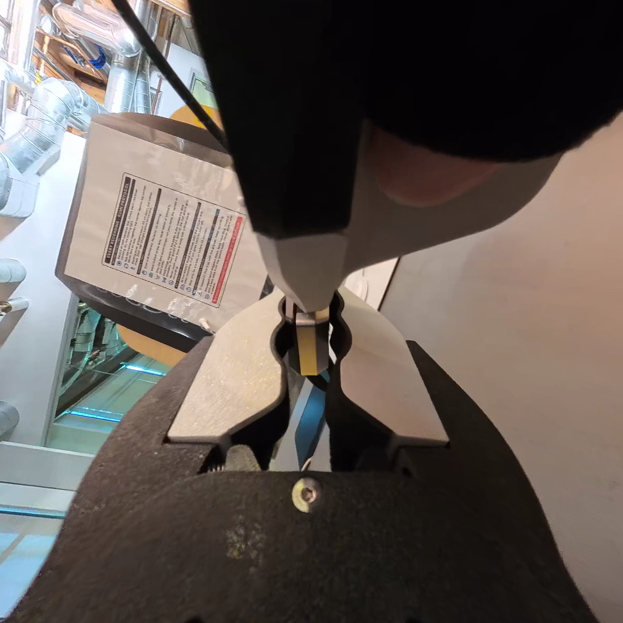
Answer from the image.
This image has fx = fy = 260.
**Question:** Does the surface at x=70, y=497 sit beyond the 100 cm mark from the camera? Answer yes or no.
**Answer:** Yes

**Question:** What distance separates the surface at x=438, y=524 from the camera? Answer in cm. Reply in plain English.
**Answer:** That's 4.6 cm.

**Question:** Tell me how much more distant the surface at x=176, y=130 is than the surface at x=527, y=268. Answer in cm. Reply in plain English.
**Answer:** I'd say 15.2 cm.

